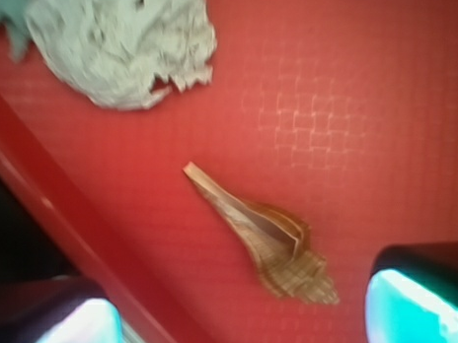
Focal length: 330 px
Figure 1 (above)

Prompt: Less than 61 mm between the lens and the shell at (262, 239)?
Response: nope

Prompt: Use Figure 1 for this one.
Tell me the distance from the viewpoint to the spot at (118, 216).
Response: 160 mm

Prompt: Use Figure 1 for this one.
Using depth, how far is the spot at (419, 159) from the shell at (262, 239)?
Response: 92 mm

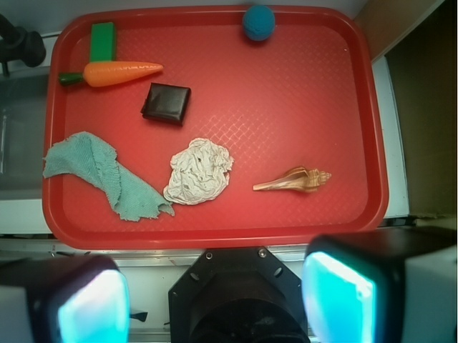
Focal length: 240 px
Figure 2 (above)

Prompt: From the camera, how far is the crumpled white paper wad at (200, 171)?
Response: 266 mm

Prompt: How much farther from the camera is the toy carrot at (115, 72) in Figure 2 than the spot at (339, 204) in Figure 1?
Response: 125 mm

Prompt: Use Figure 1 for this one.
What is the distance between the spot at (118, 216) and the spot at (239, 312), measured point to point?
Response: 76 mm

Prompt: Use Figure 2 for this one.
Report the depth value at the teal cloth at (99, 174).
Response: 282 mm

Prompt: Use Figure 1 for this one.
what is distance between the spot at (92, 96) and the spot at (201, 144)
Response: 53 mm

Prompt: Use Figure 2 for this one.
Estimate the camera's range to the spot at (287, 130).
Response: 295 mm

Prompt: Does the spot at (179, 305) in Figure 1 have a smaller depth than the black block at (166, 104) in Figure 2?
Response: yep

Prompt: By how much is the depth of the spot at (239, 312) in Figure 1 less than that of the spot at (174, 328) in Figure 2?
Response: 96 mm

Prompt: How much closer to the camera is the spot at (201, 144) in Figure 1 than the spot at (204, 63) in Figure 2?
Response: 141 mm

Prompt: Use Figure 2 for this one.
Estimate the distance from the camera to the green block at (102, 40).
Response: 294 mm

